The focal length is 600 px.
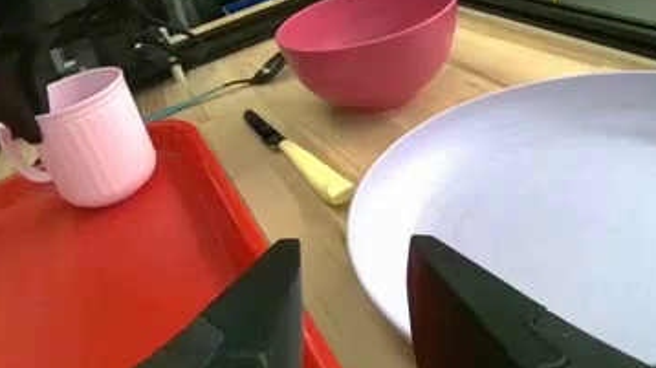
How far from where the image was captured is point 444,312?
8.3 cm

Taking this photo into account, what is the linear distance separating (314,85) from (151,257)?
185 millimetres

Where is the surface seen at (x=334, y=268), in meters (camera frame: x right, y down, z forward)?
(0.003, 0.049, 0.352)

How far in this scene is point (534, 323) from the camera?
72mm

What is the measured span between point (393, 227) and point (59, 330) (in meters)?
0.214

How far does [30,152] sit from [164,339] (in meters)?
0.356

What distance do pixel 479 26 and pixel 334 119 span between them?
0.203 metres

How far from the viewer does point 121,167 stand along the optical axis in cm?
46.5

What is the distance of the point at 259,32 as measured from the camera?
29.74 inches

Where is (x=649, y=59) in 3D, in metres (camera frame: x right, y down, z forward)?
(0.245, -0.096, 0.462)

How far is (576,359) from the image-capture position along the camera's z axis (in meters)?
0.063

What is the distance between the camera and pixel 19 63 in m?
0.401

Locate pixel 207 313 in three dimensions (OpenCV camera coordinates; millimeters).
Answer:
(-15, 16, 75)

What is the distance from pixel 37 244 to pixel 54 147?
7.7cm

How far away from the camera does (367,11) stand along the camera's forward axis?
55.2 cm

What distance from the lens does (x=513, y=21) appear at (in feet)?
1.949

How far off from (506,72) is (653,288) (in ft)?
0.866

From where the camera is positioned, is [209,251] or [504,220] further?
[209,251]

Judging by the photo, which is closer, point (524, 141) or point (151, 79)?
point (524, 141)

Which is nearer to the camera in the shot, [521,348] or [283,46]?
[521,348]

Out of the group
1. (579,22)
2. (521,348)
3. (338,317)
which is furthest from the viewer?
(579,22)

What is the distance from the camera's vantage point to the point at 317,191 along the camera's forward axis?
41.4 centimetres

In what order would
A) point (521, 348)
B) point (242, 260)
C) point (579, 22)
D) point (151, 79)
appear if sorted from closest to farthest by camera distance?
point (521, 348) → point (242, 260) → point (579, 22) → point (151, 79)
